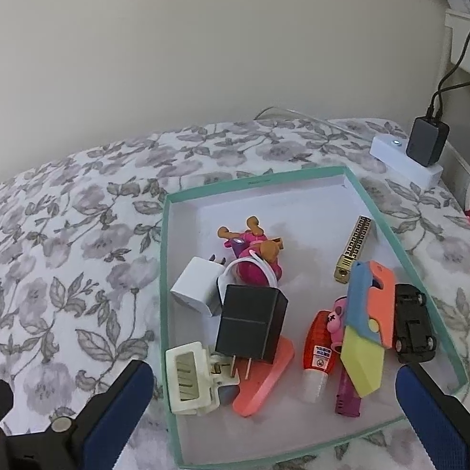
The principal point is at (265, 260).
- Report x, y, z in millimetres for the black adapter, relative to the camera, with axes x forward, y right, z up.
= (316, 210, 192)
